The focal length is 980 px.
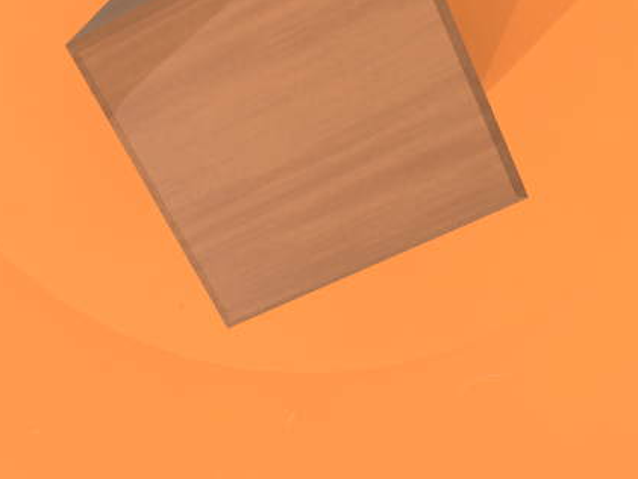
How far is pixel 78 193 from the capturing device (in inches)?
6.53

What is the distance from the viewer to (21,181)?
0.540 feet

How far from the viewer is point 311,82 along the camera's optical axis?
0.117 metres

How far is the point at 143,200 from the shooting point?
0.167 m

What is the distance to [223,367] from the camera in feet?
0.591

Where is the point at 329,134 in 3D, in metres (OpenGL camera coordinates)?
(0.001, 0.013, -0.119)

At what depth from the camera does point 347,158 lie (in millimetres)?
121

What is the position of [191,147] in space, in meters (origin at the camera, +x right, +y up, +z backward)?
(-0.016, 0.011, -0.119)

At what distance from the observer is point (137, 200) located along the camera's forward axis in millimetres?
167

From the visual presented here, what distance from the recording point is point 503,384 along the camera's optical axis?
0.591 ft

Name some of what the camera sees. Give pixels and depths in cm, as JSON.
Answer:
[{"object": "block", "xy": [300, 97], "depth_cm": 11.7}, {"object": "plate", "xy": [78, 317], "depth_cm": 17.5}]
